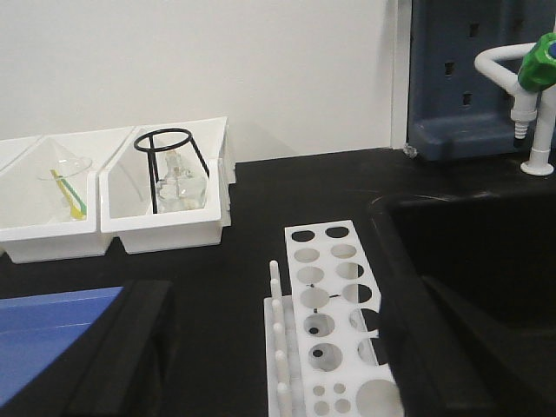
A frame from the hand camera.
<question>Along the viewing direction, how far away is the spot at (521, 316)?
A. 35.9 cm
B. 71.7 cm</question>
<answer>B</answer>
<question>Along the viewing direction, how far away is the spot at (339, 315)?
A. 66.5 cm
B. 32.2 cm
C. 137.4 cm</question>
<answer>B</answer>
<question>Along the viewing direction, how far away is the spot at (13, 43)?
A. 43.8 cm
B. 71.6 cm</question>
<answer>B</answer>
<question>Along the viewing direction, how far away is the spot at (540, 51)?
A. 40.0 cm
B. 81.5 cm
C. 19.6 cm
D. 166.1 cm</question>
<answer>A</answer>
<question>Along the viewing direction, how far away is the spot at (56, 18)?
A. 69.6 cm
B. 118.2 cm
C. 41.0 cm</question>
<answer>A</answer>
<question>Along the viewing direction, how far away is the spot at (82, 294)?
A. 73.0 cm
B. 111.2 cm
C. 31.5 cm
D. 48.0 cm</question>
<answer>D</answer>
